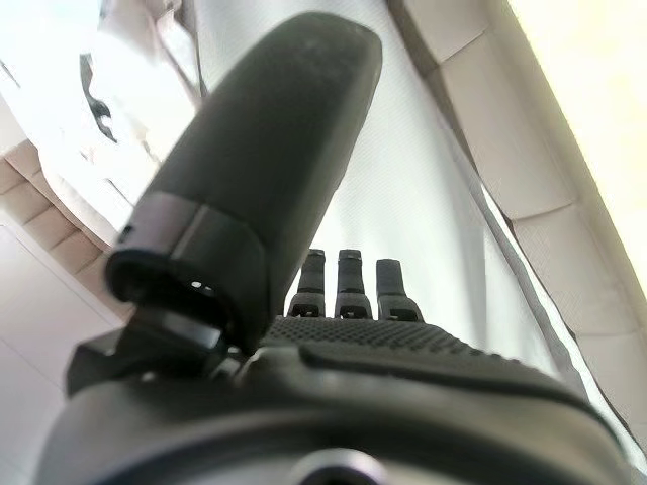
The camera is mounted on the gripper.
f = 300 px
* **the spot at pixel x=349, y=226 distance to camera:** 0.441 m
